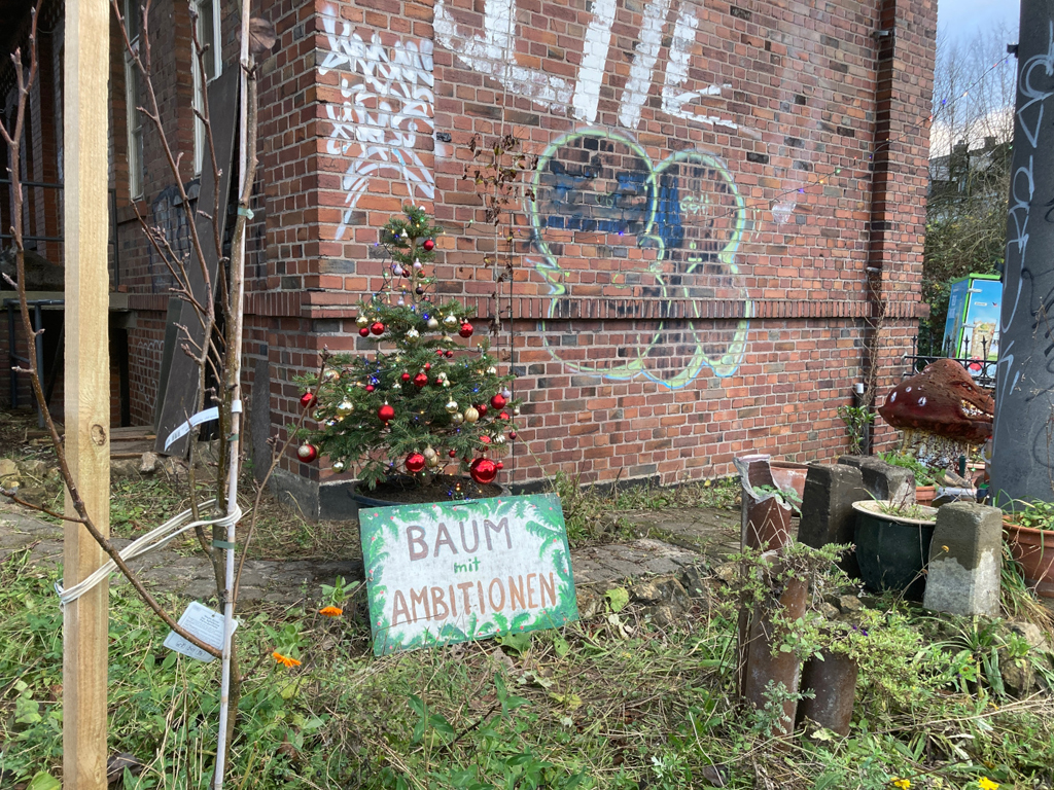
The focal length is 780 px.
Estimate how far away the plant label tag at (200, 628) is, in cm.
170.9
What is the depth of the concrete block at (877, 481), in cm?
354.5
